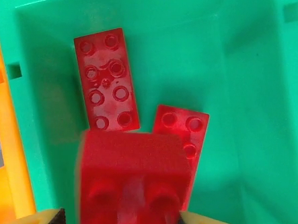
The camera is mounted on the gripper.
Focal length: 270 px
What planar nudge makes the fingers point straight at the green bin at (252,47)? Use a full sentence. The lateral and vertical move bringing the gripper in line with the green bin at (252,47) is 6.4 cm to the right and 5.0 cm up.
The green bin at (252,47) is how far from the camera? Use a full sentence. The scene depth at the green bin at (252,47) is 12.7 cm.
